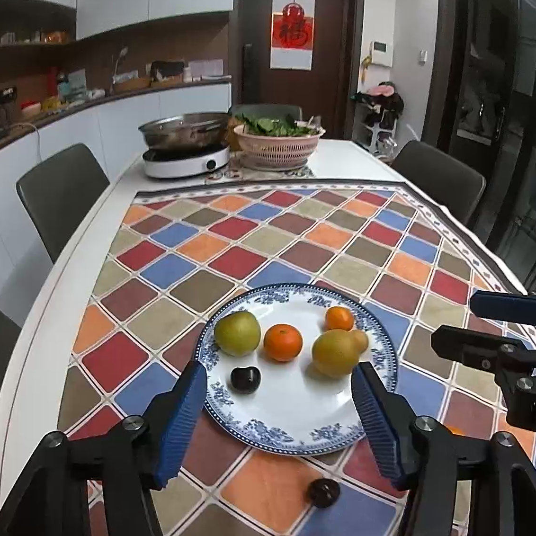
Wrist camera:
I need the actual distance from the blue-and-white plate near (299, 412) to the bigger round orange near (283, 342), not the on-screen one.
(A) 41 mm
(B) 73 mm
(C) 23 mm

(B) 73 mm

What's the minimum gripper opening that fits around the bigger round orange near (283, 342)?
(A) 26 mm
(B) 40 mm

(B) 40 mm

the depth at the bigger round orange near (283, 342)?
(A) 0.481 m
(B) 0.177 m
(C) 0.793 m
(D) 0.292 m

(D) 0.292 m

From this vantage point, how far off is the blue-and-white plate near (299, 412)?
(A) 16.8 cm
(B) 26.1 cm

(B) 26.1 cm

